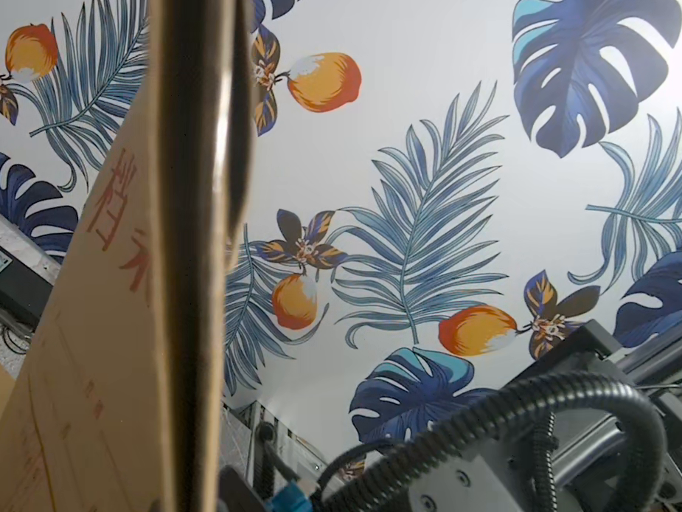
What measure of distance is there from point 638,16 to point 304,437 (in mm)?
673

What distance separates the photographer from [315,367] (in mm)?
803

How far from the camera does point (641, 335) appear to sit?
78.9cm

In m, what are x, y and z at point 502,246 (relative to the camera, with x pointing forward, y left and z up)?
(0.739, -0.195, 0.012)

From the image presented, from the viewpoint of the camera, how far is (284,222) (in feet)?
2.35

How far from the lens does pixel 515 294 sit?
76.5 cm

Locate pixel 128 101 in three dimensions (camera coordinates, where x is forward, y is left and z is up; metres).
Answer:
(0.641, 0.294, 0.205)

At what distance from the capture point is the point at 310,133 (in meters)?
0.67

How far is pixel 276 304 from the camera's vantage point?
2.499 ft

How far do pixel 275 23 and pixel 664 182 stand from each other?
492 mm

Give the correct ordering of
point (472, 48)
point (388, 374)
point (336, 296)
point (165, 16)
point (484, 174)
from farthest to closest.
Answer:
1. point (388, 374)
2. point (336, 296)
3. point (484, 174)
4. point (472, 48)
5. point (165, 16)

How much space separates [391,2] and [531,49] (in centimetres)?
16.6

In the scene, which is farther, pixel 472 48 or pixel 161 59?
pixel 472 48

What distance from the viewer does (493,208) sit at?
0.72m

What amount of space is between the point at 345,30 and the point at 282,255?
0.953 feet

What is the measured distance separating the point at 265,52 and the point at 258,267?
0.924 ft

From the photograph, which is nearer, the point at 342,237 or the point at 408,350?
the point at 342,237

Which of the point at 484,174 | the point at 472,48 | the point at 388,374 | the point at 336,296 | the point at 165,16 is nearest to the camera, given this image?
the point at 165,16

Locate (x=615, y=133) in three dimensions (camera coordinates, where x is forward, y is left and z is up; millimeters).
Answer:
(694, -300, 134)

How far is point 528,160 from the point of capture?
70.0 cm

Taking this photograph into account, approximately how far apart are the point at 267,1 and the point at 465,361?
1.781 feet

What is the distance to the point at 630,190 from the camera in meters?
0.72

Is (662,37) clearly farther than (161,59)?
Yes
